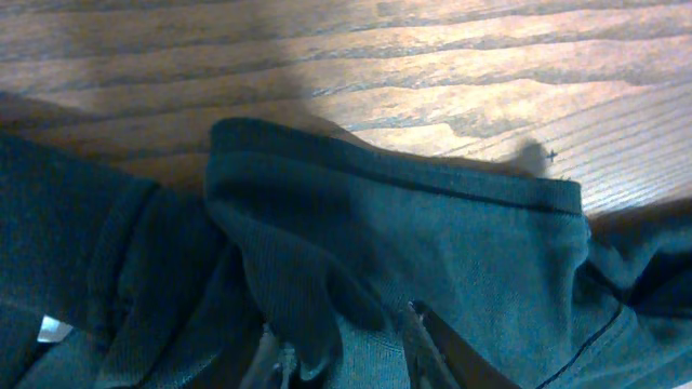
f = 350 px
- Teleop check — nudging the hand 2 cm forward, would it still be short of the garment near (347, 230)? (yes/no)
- Yes.
